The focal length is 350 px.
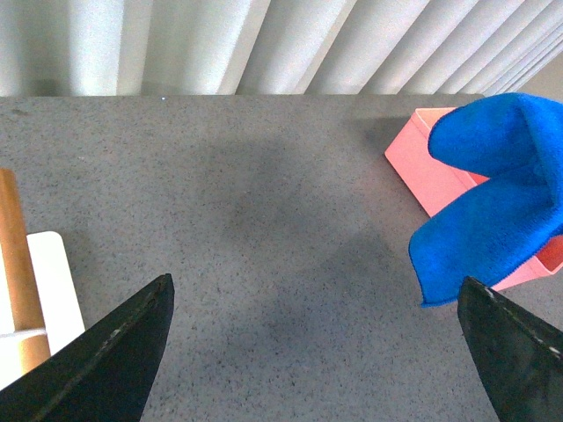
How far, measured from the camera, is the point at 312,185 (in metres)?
0.534

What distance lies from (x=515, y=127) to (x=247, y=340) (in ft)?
0.974

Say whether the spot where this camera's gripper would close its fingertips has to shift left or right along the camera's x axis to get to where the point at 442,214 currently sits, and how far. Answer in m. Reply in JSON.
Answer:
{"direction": "right", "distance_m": 0.138}

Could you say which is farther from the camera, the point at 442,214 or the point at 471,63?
the point at 471,63

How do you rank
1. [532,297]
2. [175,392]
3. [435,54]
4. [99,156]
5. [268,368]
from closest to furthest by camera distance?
[175,392] → [268,368] → [99,156] → [532,297] → [435,54]

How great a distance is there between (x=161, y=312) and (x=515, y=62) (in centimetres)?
128.3

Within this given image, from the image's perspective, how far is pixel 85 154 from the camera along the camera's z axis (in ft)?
1.327

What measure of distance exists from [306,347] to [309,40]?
0.449 metres

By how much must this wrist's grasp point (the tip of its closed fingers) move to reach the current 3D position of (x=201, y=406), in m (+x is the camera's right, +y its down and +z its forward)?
(-0.079, 0.146, 0.204)

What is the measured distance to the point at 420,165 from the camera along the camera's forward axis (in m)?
0.613

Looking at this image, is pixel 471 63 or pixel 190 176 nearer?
pixel 190 176

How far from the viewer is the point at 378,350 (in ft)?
1.357

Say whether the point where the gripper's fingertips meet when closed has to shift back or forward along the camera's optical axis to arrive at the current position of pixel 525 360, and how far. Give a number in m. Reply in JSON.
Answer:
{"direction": "back", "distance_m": 0.026}

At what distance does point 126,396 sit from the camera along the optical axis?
76mm

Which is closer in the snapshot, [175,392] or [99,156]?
[175,392]

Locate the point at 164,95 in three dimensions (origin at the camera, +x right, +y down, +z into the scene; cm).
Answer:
(-17.2, -17.9, 51.7)

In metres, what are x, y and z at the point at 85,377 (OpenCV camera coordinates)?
(-0.035, 0.029, 0.062)

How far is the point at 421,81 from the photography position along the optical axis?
2.893ft

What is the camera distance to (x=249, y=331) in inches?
14.29

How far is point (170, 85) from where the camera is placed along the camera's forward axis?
0.524 metres

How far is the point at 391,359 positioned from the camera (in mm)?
413

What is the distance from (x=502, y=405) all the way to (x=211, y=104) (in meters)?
0.538

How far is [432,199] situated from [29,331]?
1.921 ft

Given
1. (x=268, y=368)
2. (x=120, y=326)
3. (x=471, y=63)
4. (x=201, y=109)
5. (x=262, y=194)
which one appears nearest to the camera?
(x=120, y=326)

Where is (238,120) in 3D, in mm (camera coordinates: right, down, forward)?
(-67, -151, 553)

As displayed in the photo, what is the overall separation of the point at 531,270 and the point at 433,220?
0.306 m

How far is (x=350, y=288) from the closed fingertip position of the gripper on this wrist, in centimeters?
36.5
